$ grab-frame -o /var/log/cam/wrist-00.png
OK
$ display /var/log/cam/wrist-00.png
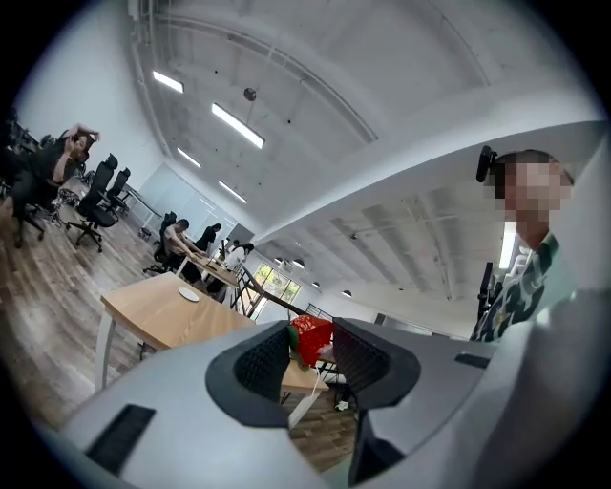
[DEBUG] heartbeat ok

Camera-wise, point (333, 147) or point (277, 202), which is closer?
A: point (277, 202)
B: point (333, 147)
B: point (333, 147)
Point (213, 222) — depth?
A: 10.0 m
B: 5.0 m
B: 5.0 m
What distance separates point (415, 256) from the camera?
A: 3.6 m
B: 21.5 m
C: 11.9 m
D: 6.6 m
A: 3.6 m
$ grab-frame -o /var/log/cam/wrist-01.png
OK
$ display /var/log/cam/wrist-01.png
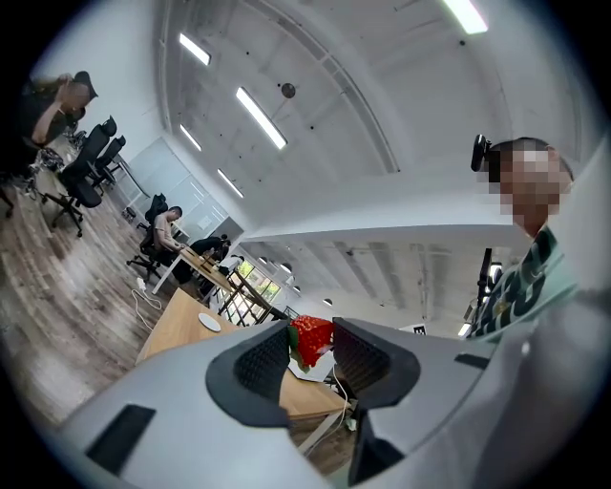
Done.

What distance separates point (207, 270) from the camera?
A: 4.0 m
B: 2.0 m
B: 2.0 m
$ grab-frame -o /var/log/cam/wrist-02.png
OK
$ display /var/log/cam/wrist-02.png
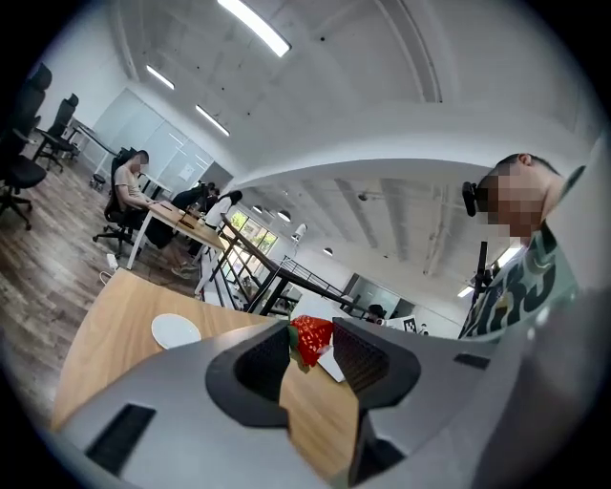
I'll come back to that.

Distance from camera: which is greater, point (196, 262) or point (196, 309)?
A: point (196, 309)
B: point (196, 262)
B: point (196, 262)
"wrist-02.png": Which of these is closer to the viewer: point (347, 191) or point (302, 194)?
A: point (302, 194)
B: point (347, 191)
B: point (347, 191)
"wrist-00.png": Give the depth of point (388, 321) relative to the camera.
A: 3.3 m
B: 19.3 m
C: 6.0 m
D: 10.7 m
C: 6.0 m
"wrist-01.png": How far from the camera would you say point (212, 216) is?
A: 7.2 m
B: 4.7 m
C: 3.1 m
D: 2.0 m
B: 4.7 m
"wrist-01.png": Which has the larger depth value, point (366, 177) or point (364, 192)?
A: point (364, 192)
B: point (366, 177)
B: point (366, 177)
